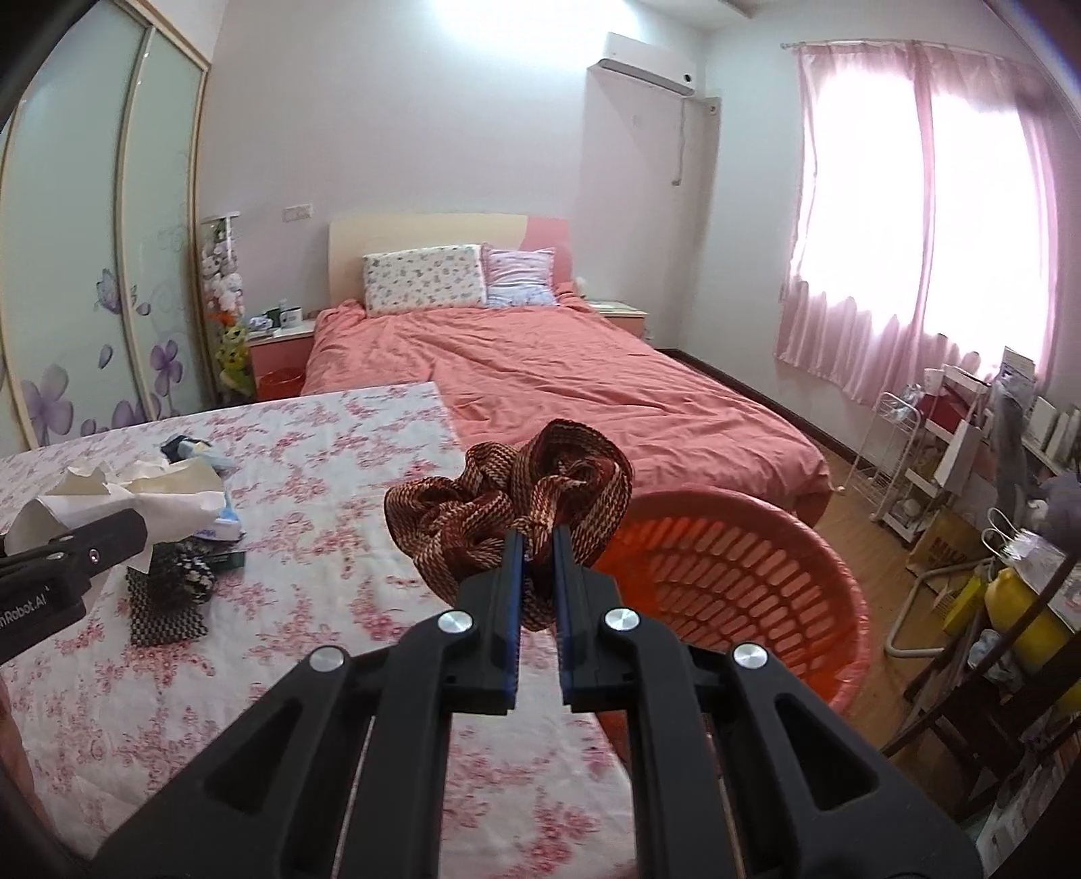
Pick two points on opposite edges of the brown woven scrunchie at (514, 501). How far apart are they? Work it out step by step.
Real size: about 7.6 cm
Edge pixels: (441, 598), (568, 419)
Size in pixels = sqrt((568 - 441)^2 + (598 - 419)^2) = 219 px
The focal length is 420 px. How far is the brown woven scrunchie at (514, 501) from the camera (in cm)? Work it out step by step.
Distance from the camera = focal length * real size / size in pixels = 420 * 7.6 / 219 = 14.6 cm
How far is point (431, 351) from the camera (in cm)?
155.1
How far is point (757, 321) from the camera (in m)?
2.47
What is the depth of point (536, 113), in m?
2.02
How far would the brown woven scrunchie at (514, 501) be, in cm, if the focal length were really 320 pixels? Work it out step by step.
Distance from the camera = focal length * real size / size in pixels = 320 * 7.6 / 219 = 11.1 cm
